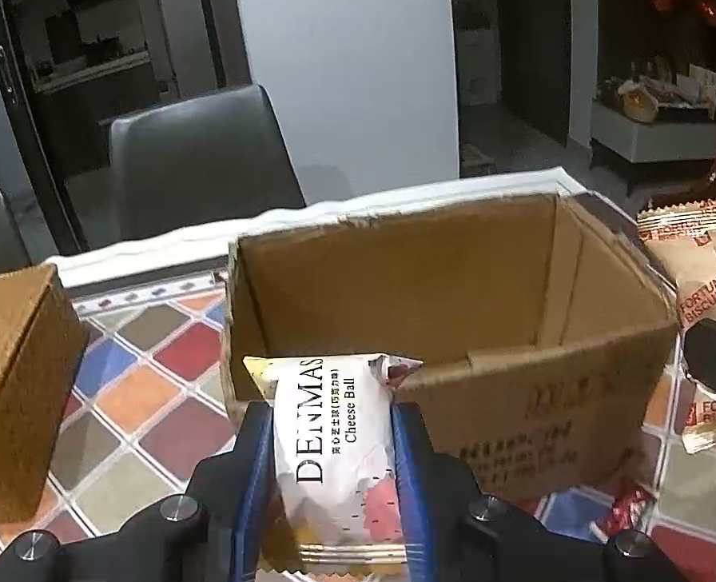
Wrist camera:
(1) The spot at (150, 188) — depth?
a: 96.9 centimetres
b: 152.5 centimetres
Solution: a
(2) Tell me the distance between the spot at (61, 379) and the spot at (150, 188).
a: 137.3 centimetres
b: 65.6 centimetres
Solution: b
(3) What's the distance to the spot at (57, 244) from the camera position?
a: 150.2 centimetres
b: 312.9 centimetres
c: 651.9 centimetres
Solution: a
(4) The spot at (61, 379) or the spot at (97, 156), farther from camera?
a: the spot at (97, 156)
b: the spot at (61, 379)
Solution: a
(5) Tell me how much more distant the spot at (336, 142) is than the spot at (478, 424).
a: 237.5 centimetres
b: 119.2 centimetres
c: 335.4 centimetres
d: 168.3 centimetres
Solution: b
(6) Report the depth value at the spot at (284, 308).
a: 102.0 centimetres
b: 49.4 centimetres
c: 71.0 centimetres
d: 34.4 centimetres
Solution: d
